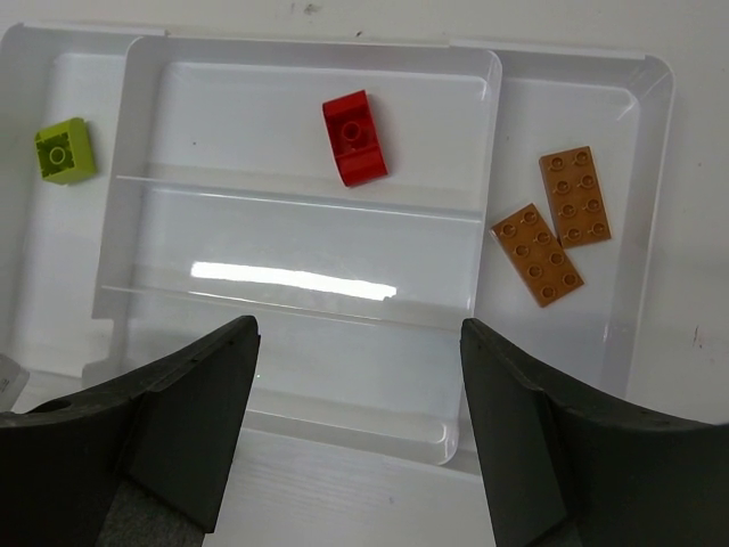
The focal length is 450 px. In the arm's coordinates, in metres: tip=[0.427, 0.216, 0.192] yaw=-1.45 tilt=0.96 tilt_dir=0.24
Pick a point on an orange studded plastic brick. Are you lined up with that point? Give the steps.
Orange studded plastic brick: at (540, 261)
Where the gripper would land if lowered straight down: (409, 316)
Error right in the picture ≈ 0.087 m
Error up in the picture ≈ 0.037 m
Picture right, in the arm's axes = (cos(yaw), sin(yaw)) = (cos(-1.45), sin(-1.45)) = (0.121, -0.993)
Picture up, in the arm's axes = (-sin(yaw), cos(yaw)) = (0.993, 0.121)
Move = error right · picture right + error up · picture up = 0.087 · (0.121, -0.993) + 0.037 · (0.993, 0.121) = (0.047, -0.082) m
Goal = tip + move = (0.427, 0.216) + (0.047, -0.082) = (0.474, 0.134) m
Distance to move = √(0.047² + (-0.082)²) = 0.095 m
Lined up (within 0.02 m)? 0.095 ≥ 0.02, so no
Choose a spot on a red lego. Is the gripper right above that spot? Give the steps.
Red lego: at (347, 116)
Where the gripper would land if lowered straight down: (409, 316)
Error right in the picture ≈ -0.039 m
Error up in the picture ≈ 0.137 m
Picture right, in the arm's axes = (cos(yaw), sin(yaw)) = (cos(-1.45), sin(-1.45)) = (0.121, -0.993)
Picture up, in the arm's axes = (-sin(yaw), cos(yaw)) = (0.993, 0.121)
Move = error right · picture right + error up · picture up = -0.039 · (0.121, -0.993) + 0.137 · (0.993, 0.121) = (0.131, 0.055) m
Goal = tip + move = (0.427, 0.216) + (0.131, 0.055) = (0.558, 0.271) m
Distance to move = √(0.131² + 0.055²) = 0.142 m
Lined up (within 0.02 m)? 0.142 ≥ 0.02, so no
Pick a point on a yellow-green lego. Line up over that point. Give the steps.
Yellow-green lego: at (64, 150)
Where the gripper would land if lowered straight down: (409, 316)
Error right in the picture ≈ -0.262 m
Error up in the picture ≈ 0.125 m
Picture right, in the arm's axes = (cos(yaw), sin(yaw)) = (cos(-1.45), sin(-1.45)) = (0.121, -0.993)
Picture up, in the arm's axes = (-sin(yaw), cos(yaw)) = (0.993, 0.121)
Move = error right · picture right + error up · picture up = -0.262 · (0.121, -0.993) + 0.125 · (0.993, 0.121) = (0.092, 0.275) m
Goal = tip + move = (0.427, 0.216) + (0.092, 0.275) = (0.519, 0.491) m
Distance to move = √(0.092² + 0.275²) = 0.290 m
Lined up before the move (within 0.02 m)? 0.290 ≥ 0.02, so no
